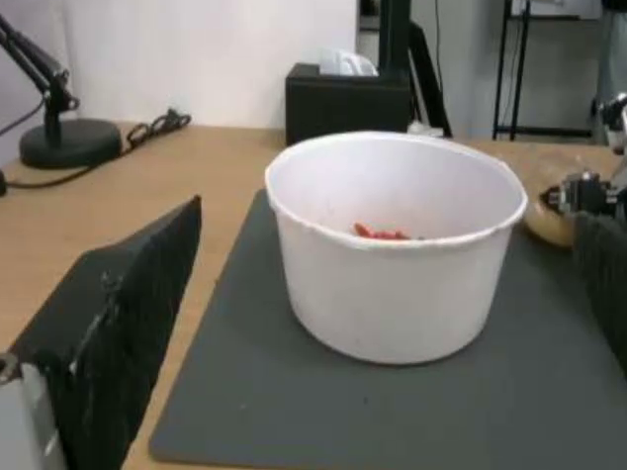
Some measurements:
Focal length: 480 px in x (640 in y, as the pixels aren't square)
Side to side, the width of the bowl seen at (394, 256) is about 18.3 cm.
